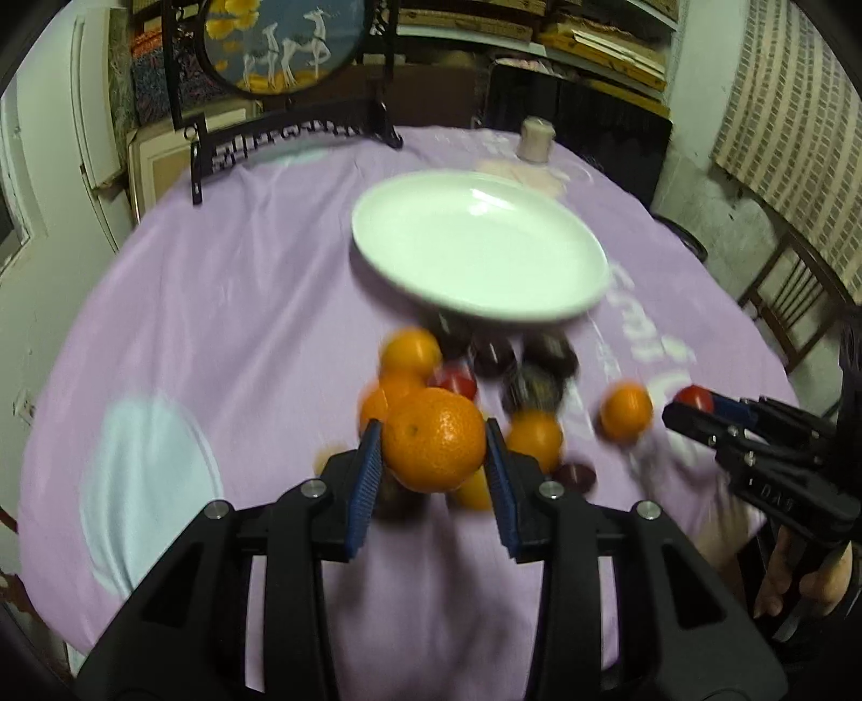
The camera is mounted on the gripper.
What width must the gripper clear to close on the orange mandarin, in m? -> My estimate is 0.035 m.
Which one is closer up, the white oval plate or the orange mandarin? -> The orange mandarin is nearer.
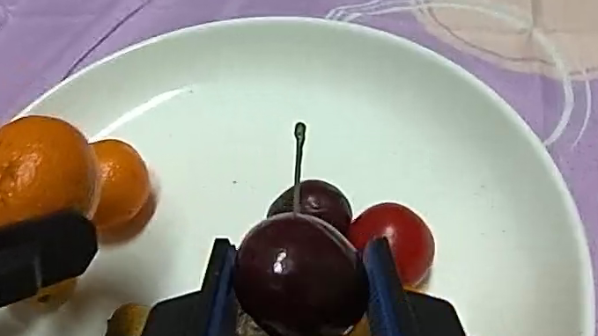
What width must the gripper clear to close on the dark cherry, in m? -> My estimate is 0.029 m.
